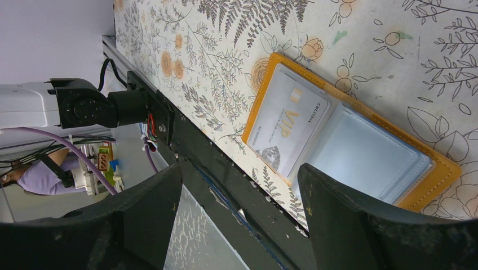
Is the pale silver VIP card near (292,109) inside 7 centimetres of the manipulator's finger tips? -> No
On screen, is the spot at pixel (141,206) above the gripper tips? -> No
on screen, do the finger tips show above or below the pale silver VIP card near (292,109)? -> Below
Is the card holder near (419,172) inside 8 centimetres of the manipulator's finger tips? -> No
